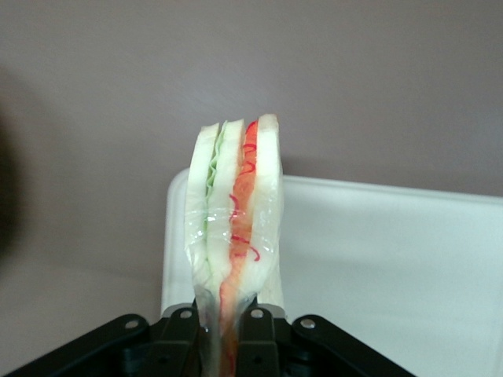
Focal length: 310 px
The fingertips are 15.9 centimeters off the tabletop.
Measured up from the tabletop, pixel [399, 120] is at 0.0 centimeters.
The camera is 31.4 centimeters above the tabletop.
